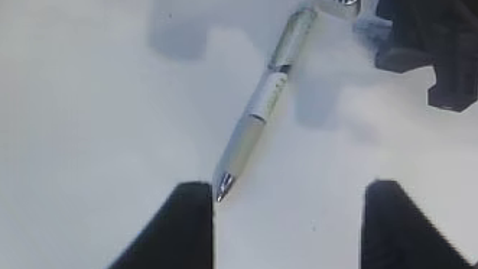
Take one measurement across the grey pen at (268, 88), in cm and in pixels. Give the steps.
Real span ≈ 13.7 cm
Endpoints: (216, 197), (309, 6)
Span in the image = √((309 - 216)² + (197 - 6)²) = 212 px
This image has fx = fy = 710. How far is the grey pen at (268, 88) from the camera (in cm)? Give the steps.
Depth = focal length × real span / span in the image = 710 × 13.7 / 212 = 45.9 cm
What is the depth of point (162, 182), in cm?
41.3
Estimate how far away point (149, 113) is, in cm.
42.5
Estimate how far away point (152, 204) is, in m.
0.407
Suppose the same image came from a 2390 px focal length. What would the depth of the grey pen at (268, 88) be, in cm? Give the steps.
Depth = focal length × real span / span in the image = 2390 × 13.7 / 212 = 154.4 cm
